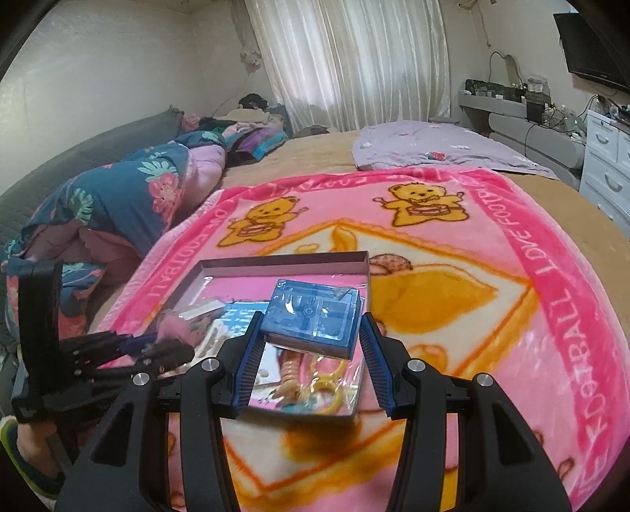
Of the point at (277, 100) and the point at (440, 325), the one nearer the lens is the point at (440, 325).
Between the point at (355, 191) and the point at (295, 125), the nearer to the camera turns out to be the point at (355, 191).
Weighing the point at (390, 240) against the point at (202, 324) for camera distance, the nearer is the point at (202, 324).
The depth of the point at (175, 264) is 503 millimetres.
In the real scene, the point at (390, 240) and the point at (295, 125) are separated by 2533 millimetres, point to point.
